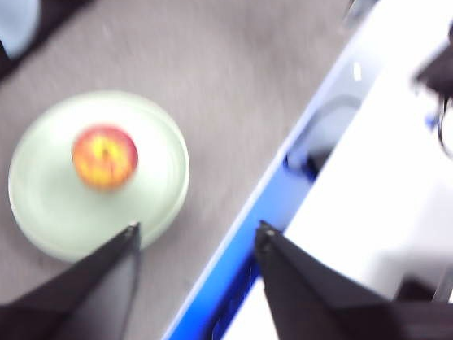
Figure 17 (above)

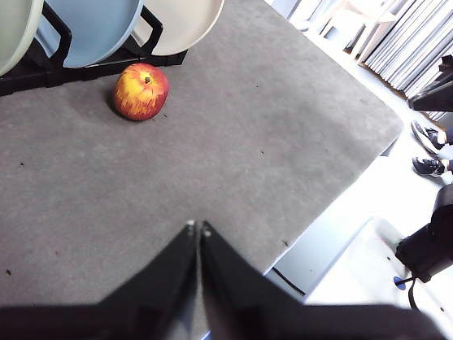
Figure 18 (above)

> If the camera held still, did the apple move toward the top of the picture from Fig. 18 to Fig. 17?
no
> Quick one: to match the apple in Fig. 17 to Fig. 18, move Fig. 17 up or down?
up
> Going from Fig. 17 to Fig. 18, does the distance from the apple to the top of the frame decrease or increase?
decrease
